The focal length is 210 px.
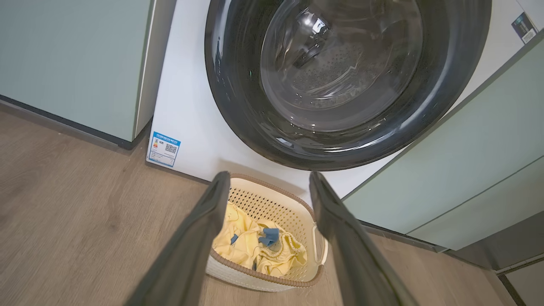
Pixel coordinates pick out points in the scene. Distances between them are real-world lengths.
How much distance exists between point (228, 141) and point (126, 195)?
29.7cm

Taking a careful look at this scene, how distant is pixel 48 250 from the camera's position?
387 mm

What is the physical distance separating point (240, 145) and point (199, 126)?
111 mm

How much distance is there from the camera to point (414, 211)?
0.743 meters

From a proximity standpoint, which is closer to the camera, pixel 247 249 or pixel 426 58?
pixel 426 58

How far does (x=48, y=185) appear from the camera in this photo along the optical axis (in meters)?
0.463

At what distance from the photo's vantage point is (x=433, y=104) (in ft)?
1.333

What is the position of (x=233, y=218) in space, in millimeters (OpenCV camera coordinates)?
(-106, 193, 579)

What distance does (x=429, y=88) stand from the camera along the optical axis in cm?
39.4

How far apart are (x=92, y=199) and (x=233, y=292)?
40.4 centimetres

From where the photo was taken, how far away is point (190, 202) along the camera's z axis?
590 mm

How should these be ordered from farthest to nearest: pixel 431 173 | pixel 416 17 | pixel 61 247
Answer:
pixel 431 173 → pixel 61 247 → pixel 416 17

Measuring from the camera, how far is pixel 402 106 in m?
0.426

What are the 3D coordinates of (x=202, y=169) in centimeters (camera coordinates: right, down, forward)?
(-19.7, 5.8, 60.0)

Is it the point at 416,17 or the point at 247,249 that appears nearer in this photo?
the point at 416,17

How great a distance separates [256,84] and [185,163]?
0.319m

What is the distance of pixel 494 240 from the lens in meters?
0.934

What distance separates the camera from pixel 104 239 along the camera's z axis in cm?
44.4

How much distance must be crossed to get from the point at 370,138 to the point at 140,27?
50.6 cm

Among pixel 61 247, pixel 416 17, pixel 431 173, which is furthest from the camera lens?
pixel 431 173

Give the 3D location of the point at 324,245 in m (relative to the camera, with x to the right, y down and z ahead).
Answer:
(0.125, 0.229, 0.496)

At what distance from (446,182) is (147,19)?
34.02 inches
